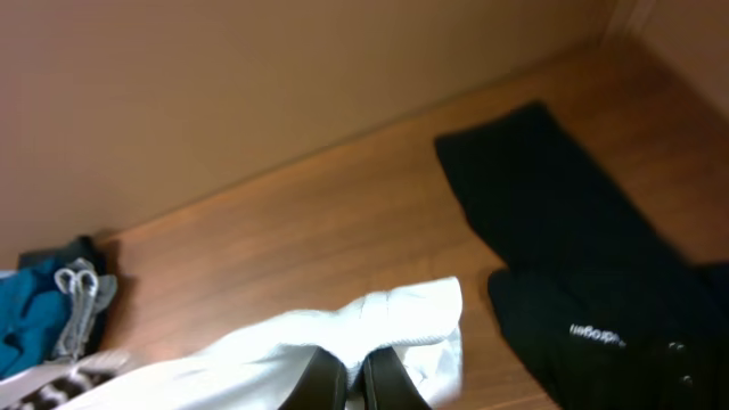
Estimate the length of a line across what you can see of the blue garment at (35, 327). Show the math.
Real size ≈ 17.5 cm
Edge pixels: (35, 265), (35, 365)
Apparent size = 365 - 265 = 100 px
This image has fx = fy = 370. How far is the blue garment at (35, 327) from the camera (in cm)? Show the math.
Depth = focal length · real size / apparent size = 370 · 17.5 / 100 = 64.8 cm
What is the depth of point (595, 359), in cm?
44.4
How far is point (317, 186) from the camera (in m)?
0.721
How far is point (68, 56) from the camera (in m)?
0.489
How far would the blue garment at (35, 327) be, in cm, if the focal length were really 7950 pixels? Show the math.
Depth = focal length · real size / apparent size = 7950 · 17.5 / 100 = 1391.2 cm
